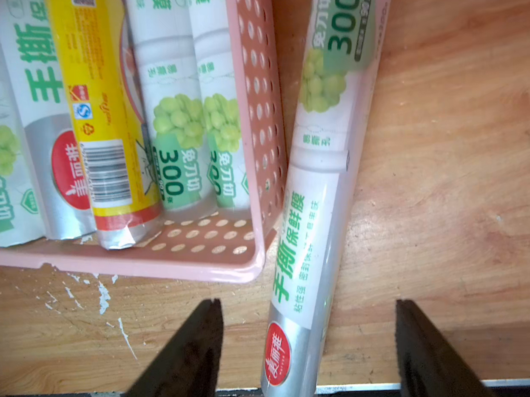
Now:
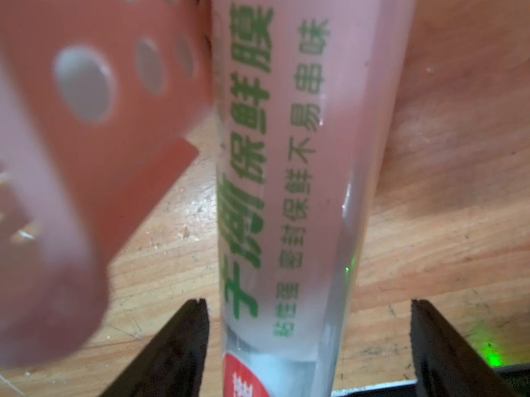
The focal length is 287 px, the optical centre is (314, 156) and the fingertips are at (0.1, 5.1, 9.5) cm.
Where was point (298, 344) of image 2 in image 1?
[304, 317]
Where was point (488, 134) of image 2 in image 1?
[403, 235]
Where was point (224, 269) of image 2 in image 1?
[277, 278]
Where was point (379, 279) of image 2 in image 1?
[352, 307]
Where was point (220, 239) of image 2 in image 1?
[277, 266]
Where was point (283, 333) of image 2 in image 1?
[297, 310]
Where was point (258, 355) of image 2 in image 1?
[286, 322]
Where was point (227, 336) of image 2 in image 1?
[273, 312]
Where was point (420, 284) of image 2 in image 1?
[376, 313]
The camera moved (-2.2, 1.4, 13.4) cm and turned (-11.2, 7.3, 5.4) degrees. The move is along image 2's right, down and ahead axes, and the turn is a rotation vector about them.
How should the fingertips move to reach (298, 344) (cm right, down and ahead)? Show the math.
In image 1: (304, 317)
Lens distortion: small, but non-square pixels can throw off triangulation
Depth by eye ≈ 8.8 cm
Right of the camera ≈ -0.5 cm
Down from the camera ≈ 5.4 cm
From the fingertips = (right, down, depth) − fingertips = (-0.5, 5.4, 8.8) − (0.1, 5.1, 9.5) = (-0.6, 0.3, -0.7) cm
Is that point where the fingertips would close? yes
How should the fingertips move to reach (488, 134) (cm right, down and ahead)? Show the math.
In image 1: (403, 235)
Lens distortion: small
Without the rotation = (403, 235) rotated by (11.2, -7.3, -5.4) degrees = (366, 169)
Parallax in x = 366 − 488 = -122 px
Pixels from centre = 366 − 314 = 52 px
Depth = (focal length × move right − pixels from centre × move ahead) / parallax = (287 × (-2.2) − 52 × 13.4) / (-122) = (-631.4 − 696.8) / (-122) = -1328.2 / (-122) = 10.9 cm
Right of the camera = (x − centre x) × depth / focal length = (488 − 314) × 10.9 / 287 = 6.6 cm
Down from the camera = (y − centre y) × depth / focal length = (134 − 156) × 10.9 / 287 = -0.8 cm
From the fingertips = (right, down, depth) − fingertips = (6.6, -0.8, 10.9) − (0.1, 5.1, 9.5) = (6.5, -5.9, 1.4) cm
Is that point where the fingertips would close? no
